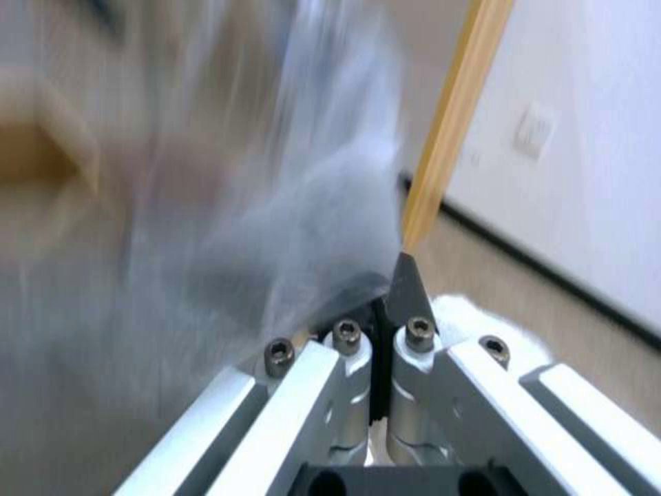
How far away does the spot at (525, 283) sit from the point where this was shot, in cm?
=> Looks like 119.3 centimeters.
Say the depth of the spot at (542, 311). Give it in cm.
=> The camera is 108.1 centimeters from the spot at (542, 311).
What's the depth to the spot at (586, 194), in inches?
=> Around 41.9 inches.
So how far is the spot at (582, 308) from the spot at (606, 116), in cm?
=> Looks like 50.2 centimeters.
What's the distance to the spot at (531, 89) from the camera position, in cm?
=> It's 109.0 centimeters away.
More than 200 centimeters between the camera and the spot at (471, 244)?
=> No.
